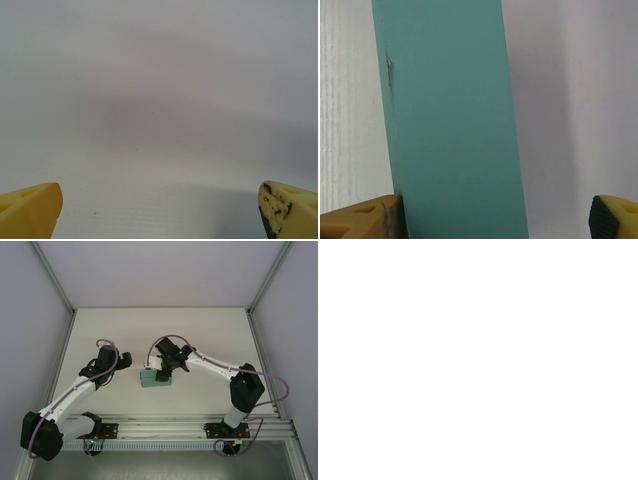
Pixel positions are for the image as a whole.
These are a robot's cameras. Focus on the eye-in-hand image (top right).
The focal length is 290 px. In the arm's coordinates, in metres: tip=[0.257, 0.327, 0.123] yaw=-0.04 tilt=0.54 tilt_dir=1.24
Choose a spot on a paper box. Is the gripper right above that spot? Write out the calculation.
Paper box: at (451, 118)
Going straight down, the gripper lands at: (499, 211)
Error right in the picture ≈ -0.016 m
Error up in the picture ≈ 0.030 m
Picture right, in the arm's axes = (cos(yaw), sin(yaw)) = (cos(-0.04), sin(-0.04)) = (0.999, -0.040)
Picture up, in the arm's axes = (-sin(yaw), cos(yaw)) = (0.040, 0.999)
Move = error right * picture right + error up * picture up = -0.016 * (0.999, -0.040) + 0.030 * (0.040, 0.999) = (-0.015, 0.031) m
New position = tip + move = (0.257, 0.327) + (-0.015, 0.031) = (0.242, 0.358) m
Distance to move = sqrt((-0.015)^2 + 0.031^2) = 0.034 m
Lined up (within 0.02 m)? 0.034 >= 0.02, so no
